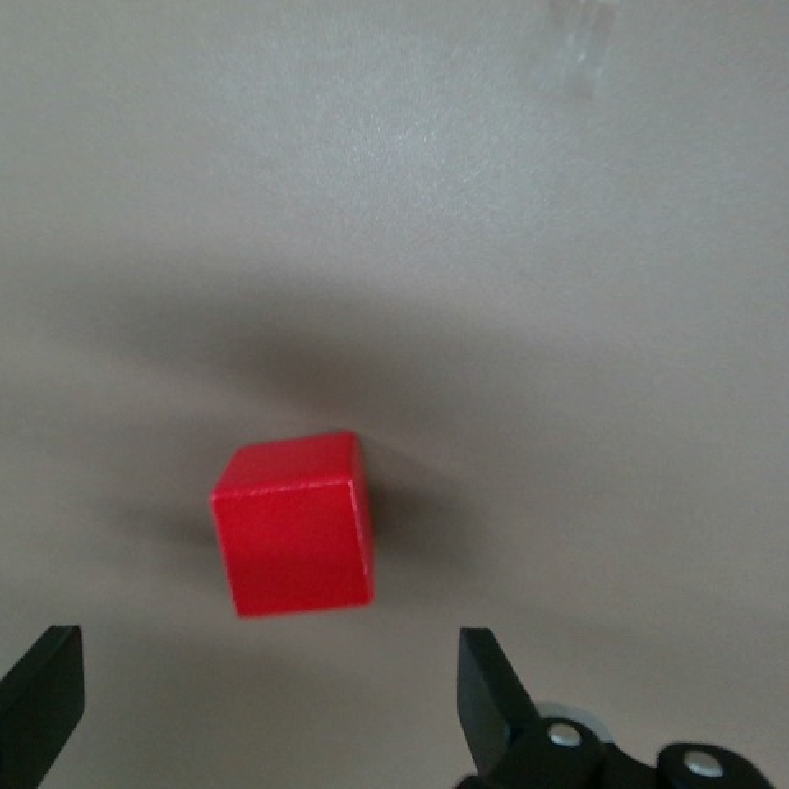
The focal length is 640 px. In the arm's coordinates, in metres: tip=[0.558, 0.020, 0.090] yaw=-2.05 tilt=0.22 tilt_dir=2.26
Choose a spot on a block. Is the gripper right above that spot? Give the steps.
Block: pixel (293, 523)
Spot straight below the gripper: (294, 546)
Error right in the image ≈ 0.000 m
Error up in the image ≈ 0.008 m
Image right, in the arm's axes = (cos(yaw), sin(yaw)) = (cos(-2.05), sin(-2.05)) = (-0.461, -0.887)
Image up, in the arm's axes = (-sin(yaw), cos(yaw)) = (0.887, -0.461)
Move = error right × image right + error up × image up = 0.000 × (-0.461, -0.887) + 0.008 × (0.887, -0.461) = (0.007, -0.004) m
Target = tip + move = (0.558, 0.020) + (0.007, -0.004) = (0.565, 0.016) m
Distance to move = √(0.007² + (-0.004)²) = 0.008 m
Lined up (within 0.02 m)? 0.008 < 0.02, so yes
